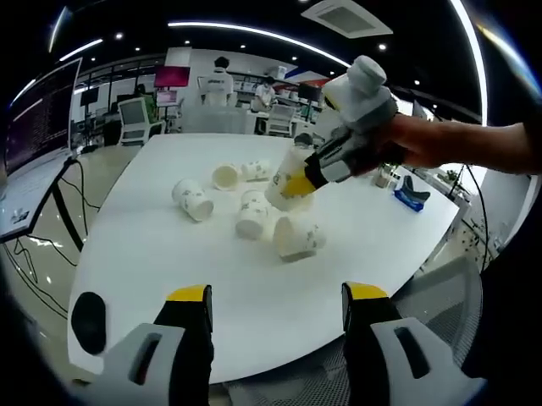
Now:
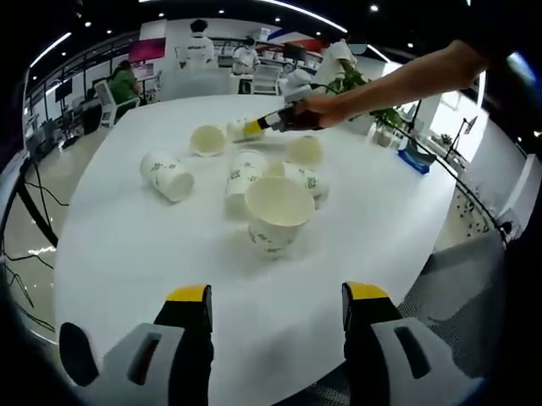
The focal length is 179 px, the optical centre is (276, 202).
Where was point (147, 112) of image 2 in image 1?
[172, 140]
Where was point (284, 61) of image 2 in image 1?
[299, 100]
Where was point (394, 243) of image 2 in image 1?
[374, 268]
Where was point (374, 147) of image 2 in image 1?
[372, 188]
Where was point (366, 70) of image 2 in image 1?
hidden
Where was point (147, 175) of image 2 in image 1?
[178, 198]
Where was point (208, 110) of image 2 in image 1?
[227, 148]
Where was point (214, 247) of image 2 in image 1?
[226, 257]
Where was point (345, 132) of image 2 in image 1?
hidden
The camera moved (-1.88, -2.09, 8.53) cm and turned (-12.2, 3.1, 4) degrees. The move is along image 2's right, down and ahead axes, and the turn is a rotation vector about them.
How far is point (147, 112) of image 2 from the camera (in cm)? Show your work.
In image 1: (172, 140)
Lens distortion: too large to triangulate
Depth ≈ 60.9 cm
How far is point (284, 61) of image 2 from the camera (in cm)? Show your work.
In image 1: (299, 100)
Lens distortion: too large to triangulate
Depth ≈ 373.5 cm
